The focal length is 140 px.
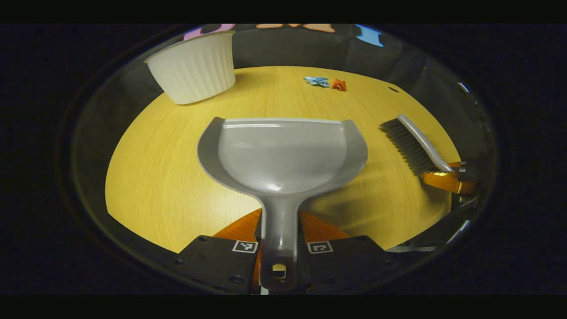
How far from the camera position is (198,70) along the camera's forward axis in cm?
21.4

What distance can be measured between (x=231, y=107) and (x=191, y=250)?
31.4cm

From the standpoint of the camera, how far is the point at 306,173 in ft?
0.597

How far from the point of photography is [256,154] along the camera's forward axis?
19.3cm

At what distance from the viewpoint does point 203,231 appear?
144 mm

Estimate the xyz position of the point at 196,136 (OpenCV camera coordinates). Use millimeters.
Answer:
(-168, -57, 236)

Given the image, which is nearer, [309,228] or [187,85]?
[309,228]

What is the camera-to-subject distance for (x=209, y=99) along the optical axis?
0.315m

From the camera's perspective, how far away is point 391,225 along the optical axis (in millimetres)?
145

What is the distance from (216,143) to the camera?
189 millimetres

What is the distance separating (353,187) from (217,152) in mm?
202

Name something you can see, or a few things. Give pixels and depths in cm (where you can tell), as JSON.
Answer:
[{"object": "blue scrap", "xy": [317, 81], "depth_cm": 35.6}, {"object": "broom", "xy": [409, 146]}, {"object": "white ribbed garbage bin", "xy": [195, 68], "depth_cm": 20.4}, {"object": "grey dustpan", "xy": [283, 155], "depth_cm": 19.4}, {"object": "orange scrap", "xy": [339, 84], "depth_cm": 34.3}]

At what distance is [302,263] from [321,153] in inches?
6.38

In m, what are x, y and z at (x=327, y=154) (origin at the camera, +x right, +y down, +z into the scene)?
(0.064, -0.013, 0.194)

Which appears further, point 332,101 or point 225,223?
point 332,101

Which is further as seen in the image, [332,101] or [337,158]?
[332,101]

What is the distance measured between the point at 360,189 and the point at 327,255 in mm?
149

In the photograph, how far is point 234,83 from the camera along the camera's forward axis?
0.363 metres
